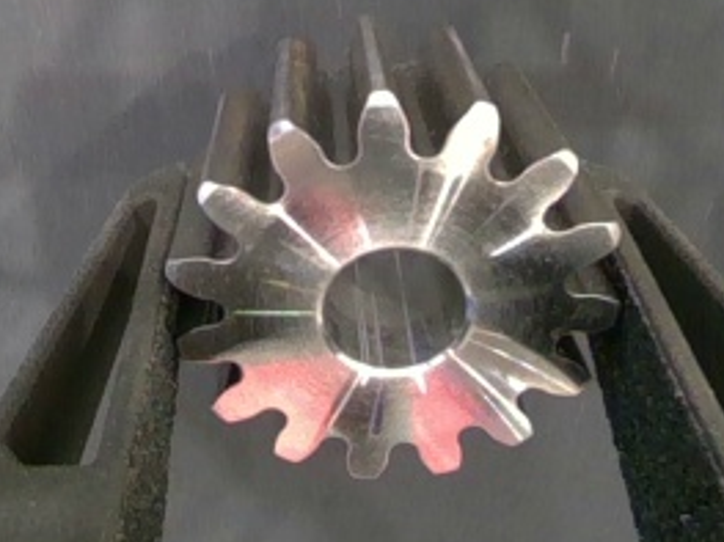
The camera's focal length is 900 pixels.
Prompt: Check whether the larger gear at x=395, y=309 lies at a greater depth than the point at x=433, y=537. Answer in JSON.
Response: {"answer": false}

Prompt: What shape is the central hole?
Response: The central hole is round.

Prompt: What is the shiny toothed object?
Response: It is a gear.

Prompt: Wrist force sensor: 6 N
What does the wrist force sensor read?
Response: The wrist force sensor reads 6 N.

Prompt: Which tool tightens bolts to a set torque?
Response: A torque wrench.

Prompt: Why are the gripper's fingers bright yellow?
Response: They're black, not yellow.

Prompt: Is the point at x=323, y=20 or the point at x=290, y=81 the nearer one? Answer in JSON.
Response: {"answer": "point at x=290, y=81"}

Prompt: i need the depth for the point at x=100, y=70
Measure in cm. Roughly is fine. Answer in JSON.
Response: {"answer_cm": 15}

Prompt: In terms of distance from the camera, does the point at x=469, y=526 exceed the point at x=337, y=273? Answer in JSON.
Response: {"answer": true}

